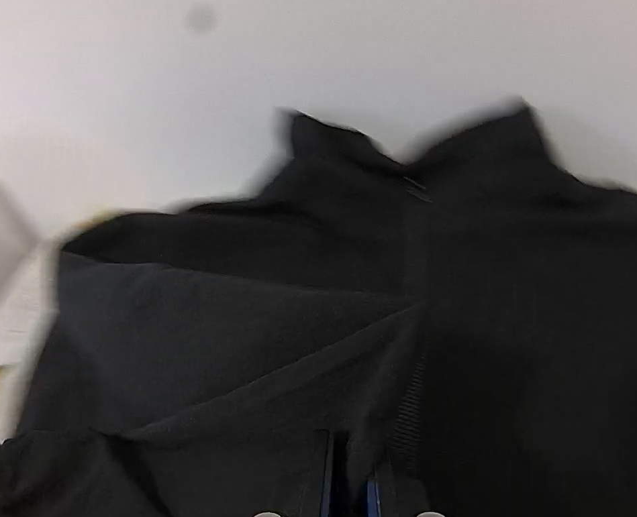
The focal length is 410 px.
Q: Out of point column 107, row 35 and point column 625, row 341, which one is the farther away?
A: Point column 107, row 35.
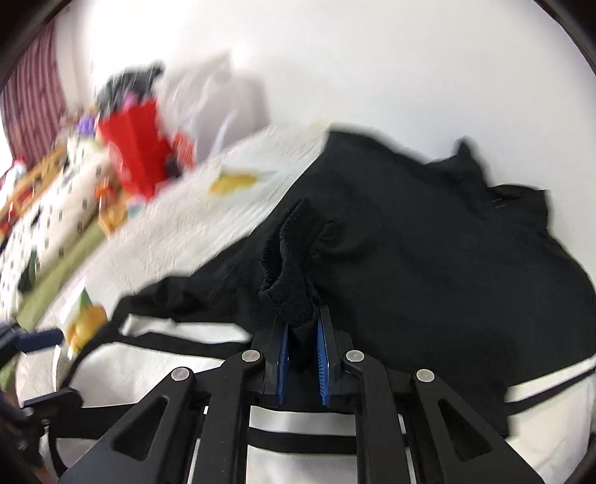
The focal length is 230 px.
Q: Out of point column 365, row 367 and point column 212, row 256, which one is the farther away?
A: Point column 212, row 256.
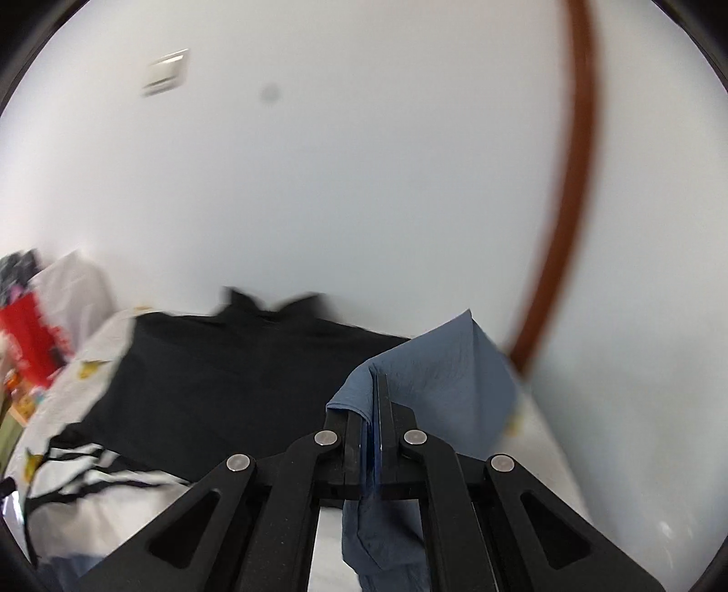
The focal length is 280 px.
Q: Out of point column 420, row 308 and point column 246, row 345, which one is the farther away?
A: Point column 420, row 308.
